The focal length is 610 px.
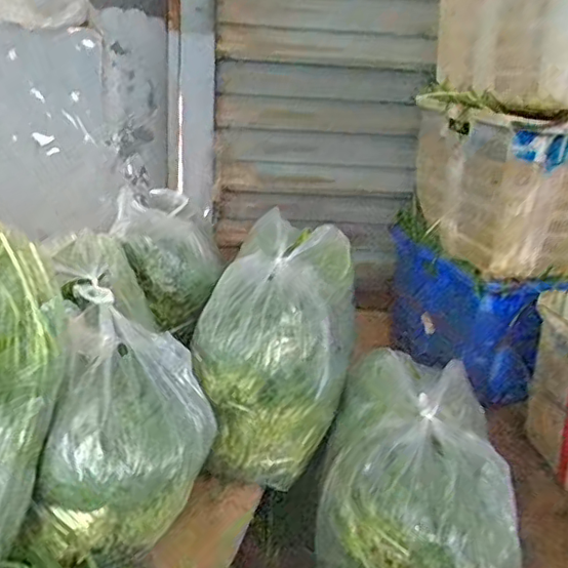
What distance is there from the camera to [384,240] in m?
1.814

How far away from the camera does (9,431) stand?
71.7cm

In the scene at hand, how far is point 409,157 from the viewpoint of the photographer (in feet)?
5.314

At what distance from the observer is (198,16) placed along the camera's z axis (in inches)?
58.66

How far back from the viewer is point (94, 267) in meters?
1.008

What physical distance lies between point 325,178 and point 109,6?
72.8 centimetres

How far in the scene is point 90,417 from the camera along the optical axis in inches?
29.82

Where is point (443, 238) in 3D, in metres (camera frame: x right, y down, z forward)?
(0.377, -0.108, 1.432)

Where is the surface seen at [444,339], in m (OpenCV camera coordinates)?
(0.390, 0.136, 1.472)

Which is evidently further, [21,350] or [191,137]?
[191,137]

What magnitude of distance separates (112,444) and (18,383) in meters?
0.133

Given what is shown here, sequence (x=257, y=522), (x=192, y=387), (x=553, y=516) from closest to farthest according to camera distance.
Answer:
(x=192, y=387)
(x=257, y=522)
(x=553, y=516)

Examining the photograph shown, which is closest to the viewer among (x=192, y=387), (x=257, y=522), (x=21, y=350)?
(x=21, y=350)

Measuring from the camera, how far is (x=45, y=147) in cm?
159.1

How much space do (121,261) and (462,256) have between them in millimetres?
792

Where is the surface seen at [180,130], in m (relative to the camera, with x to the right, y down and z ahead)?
(-0.278, -0.413, 1.634)

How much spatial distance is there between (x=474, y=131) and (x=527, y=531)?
77.6 centimetres

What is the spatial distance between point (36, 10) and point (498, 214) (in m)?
1.180

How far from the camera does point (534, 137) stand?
1182 mm

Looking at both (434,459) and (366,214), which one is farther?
(366,214)

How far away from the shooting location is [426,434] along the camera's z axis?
85.9cm

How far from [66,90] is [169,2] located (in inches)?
13.37

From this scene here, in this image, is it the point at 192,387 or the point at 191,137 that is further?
the point at 191,137
